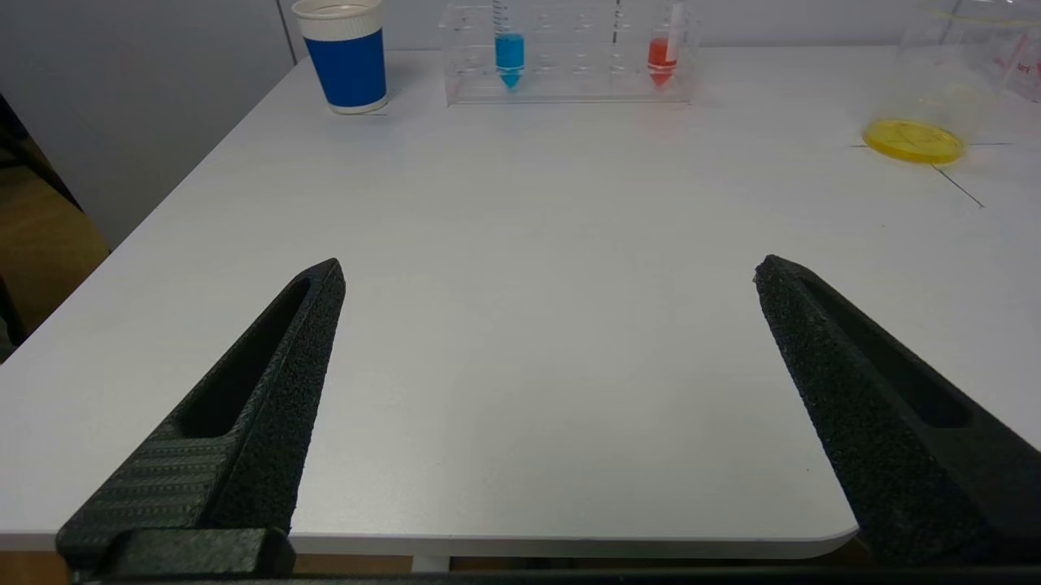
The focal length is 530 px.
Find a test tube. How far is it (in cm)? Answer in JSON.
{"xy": [507, 37], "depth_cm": 49.3}
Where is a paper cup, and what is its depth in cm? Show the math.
Location: (341, 25)
Endpoints: (312, 57), (383, 53)
Size in the image = sqrt((383 - 312)**2 + (57 - 53)**2) = 71 px
True size ~ 6.3 cm
Distance from the camera = focal length * true size / size in the image = 530 * 6.3 / 71 = 47.0 cm
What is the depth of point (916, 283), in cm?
30.5
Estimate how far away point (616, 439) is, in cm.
23.5
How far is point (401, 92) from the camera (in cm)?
54.7
